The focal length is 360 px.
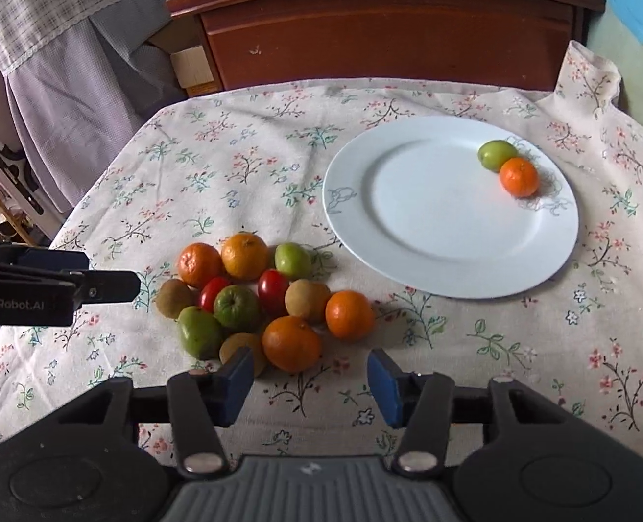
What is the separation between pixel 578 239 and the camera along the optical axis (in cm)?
23.0

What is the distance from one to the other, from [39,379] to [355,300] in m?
0.261

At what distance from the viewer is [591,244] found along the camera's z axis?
0.741 feet

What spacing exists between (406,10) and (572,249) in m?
0.288

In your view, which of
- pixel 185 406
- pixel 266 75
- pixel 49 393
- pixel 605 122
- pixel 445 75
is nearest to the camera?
pixel 185 406

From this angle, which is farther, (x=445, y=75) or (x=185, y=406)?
(x=445, y=75)

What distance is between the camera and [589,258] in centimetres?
21.8

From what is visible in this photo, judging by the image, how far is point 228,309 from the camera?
0.211m

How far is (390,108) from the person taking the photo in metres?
0.355

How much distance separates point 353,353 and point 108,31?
62.3cm

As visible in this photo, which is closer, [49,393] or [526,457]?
[526,457]

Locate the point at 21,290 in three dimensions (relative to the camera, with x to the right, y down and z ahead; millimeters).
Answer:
(-124, 12, 113)

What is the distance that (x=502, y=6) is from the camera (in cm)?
27.6

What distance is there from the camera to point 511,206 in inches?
10.11

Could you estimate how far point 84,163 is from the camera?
58.7 cm

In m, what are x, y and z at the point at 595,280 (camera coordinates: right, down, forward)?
(0.191, 0.012, 0.201)

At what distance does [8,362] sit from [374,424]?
0.322 meters

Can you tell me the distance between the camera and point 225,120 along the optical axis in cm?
41.7

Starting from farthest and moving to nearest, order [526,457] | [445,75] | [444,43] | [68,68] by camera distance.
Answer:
1. [68,68]
2. [445,75]
3. [444,43]
4. [526,457]

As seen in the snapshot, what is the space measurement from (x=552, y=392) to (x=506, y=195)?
0.527 ft

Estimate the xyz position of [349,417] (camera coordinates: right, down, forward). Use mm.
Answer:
(16, 84, 184)

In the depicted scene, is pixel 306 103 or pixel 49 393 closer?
pixel 49 393

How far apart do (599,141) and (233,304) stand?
0.382m
